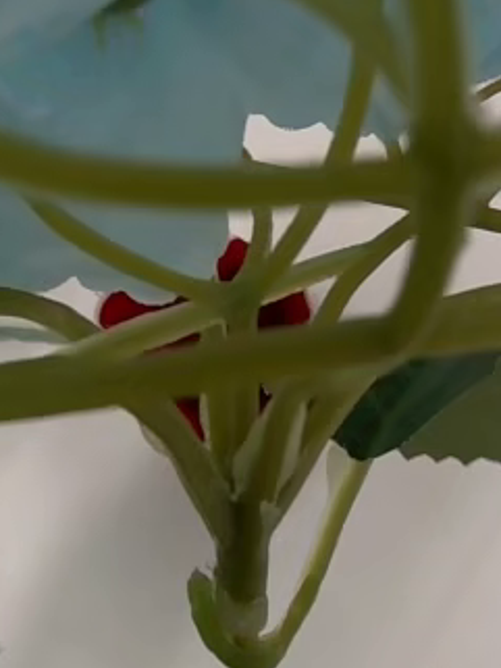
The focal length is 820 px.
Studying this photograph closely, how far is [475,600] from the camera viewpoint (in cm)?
28.2

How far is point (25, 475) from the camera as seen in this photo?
468 millimetres

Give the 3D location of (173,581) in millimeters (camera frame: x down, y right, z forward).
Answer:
(115, -36, 370)

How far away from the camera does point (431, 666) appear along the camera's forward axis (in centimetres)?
28.2

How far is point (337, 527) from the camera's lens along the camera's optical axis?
0.33m

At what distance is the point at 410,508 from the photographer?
31.0cm

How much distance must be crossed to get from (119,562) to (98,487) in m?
0.05

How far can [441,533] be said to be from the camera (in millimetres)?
298

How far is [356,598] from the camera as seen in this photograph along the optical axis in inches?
12.20

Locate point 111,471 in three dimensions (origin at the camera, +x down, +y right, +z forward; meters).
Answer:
(0.072, -0.073, 0.423)

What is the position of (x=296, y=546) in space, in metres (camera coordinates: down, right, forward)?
(0.089, 0.019, 0.335)

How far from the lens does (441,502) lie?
0.994 ft

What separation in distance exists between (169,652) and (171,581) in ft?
0.10

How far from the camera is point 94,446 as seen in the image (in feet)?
1.44
